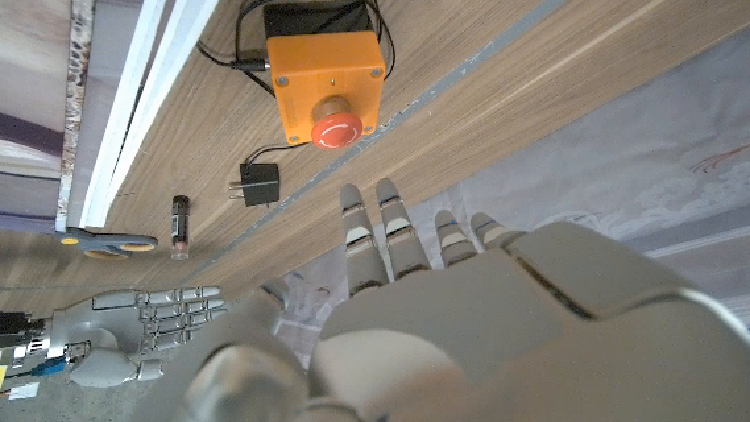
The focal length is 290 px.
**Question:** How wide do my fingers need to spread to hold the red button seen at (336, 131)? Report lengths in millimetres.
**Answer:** 35 mm

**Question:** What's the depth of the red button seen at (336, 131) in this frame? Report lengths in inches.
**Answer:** 8.3 in

